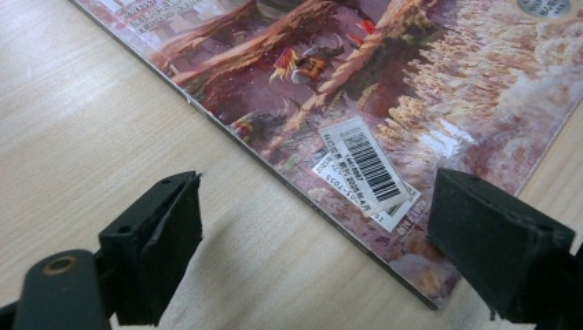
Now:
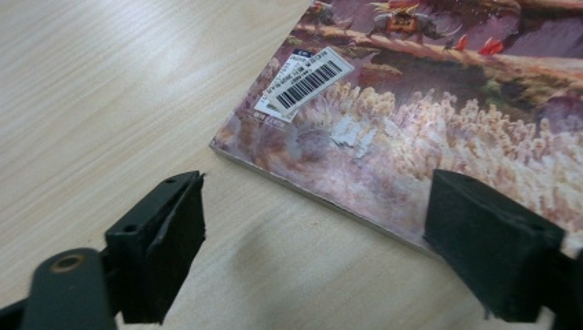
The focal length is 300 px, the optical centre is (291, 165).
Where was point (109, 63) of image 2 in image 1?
out of view
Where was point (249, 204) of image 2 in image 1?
[6, 232]
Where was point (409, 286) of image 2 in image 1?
hidden
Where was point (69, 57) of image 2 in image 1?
out of view
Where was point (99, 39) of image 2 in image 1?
out of view
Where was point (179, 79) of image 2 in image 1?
out of view
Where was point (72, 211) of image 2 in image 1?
out of view
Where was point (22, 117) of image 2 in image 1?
out of view
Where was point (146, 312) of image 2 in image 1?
on the gripper
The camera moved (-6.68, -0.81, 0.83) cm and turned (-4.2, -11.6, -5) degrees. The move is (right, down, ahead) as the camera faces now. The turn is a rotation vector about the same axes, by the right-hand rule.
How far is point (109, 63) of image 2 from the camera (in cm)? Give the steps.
In image 1: out of view, so can't triangulate
Depth by eye ≈ 18.0 cm
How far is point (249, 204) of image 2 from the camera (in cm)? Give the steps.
In image 1: (6, 232)
Lens distortion: small
Corrected for the turn = (6, 232) rotated by (4.2, 11.6, 5) degrees = (103, 182)
Shift in x = 103 − 249 = -146 px
Pixels from centre = 103 − 291 = -188 px
Depth = (focal length × move right − pixels from centre × move ahead) ÷ shift = (300 × (-6.68) − (-188) × 0.83) ÷ (-146) = (-2004 − (-156.04)) ÷ (-146) = -1847.96 ÷ (-146) = 12.7 cm
